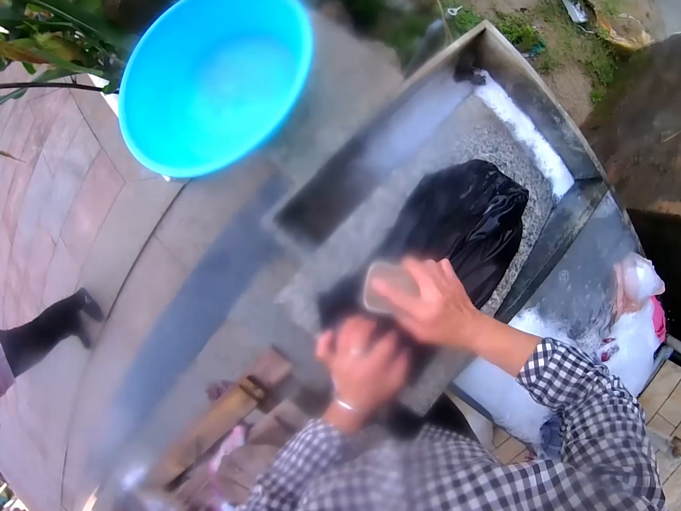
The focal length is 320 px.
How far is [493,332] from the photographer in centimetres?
35.7

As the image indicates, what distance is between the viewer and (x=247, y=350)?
1255 mm

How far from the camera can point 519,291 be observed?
501 mm

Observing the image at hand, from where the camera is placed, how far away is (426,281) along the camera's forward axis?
1.269ft

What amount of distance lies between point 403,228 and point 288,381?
1072 mm

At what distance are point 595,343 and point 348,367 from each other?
0.552m

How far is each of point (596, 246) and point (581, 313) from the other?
0.468 ft

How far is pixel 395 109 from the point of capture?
559mm

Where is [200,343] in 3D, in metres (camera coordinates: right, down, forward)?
(-0.647, 0.397, 1.295)

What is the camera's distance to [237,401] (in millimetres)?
1252

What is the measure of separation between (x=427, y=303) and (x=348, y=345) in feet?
0.381

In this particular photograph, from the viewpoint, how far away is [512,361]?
0.342m

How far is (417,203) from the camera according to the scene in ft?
1.517

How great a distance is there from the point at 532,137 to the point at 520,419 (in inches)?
23.39

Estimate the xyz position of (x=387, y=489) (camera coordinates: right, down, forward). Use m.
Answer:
(0.033, 0.204, 0.215)

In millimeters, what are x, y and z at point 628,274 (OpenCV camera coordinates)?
(628, 51, 473)

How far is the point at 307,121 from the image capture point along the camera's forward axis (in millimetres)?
568
